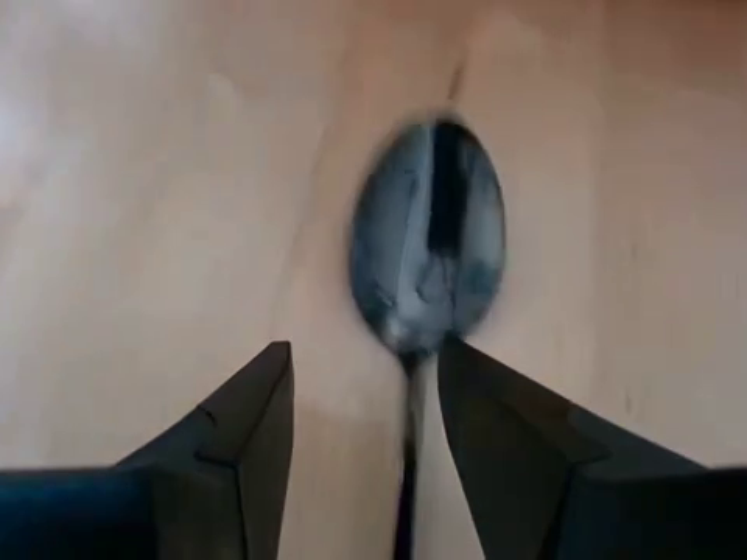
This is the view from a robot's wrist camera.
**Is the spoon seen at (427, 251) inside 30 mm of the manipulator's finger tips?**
No.

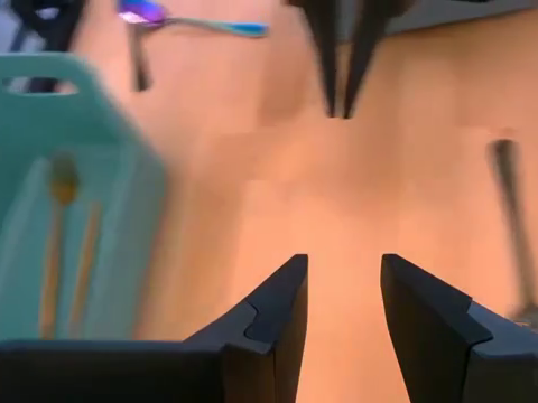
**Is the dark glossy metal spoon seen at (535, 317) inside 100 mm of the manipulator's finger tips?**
No.

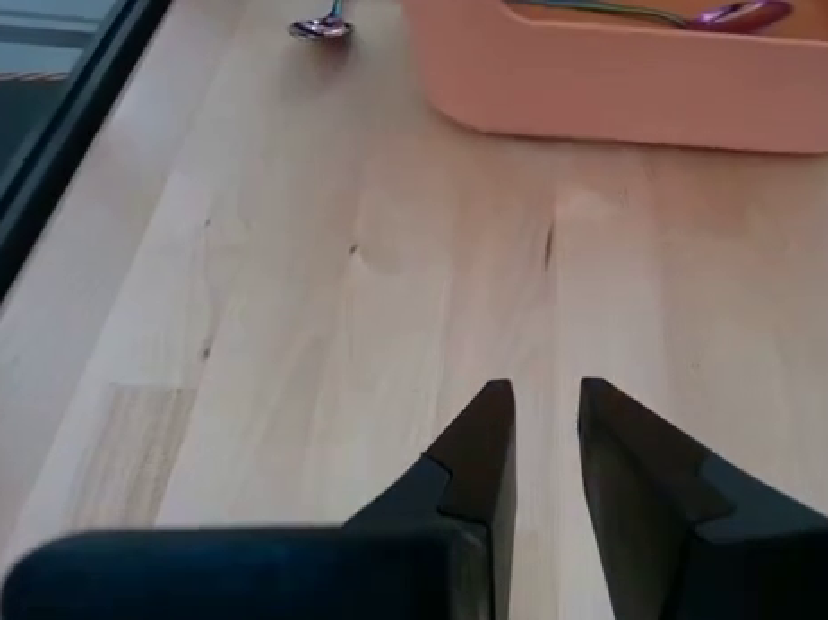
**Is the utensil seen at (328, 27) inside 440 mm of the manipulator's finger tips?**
Yes.

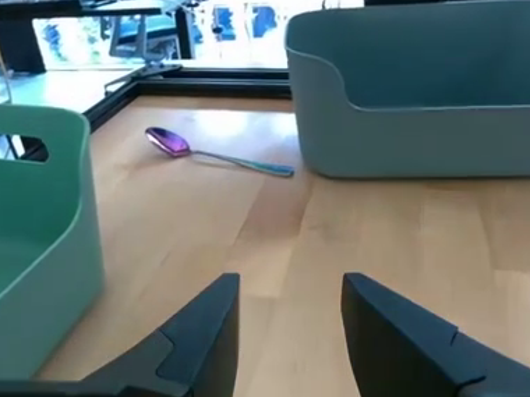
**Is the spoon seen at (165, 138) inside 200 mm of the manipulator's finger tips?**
No.

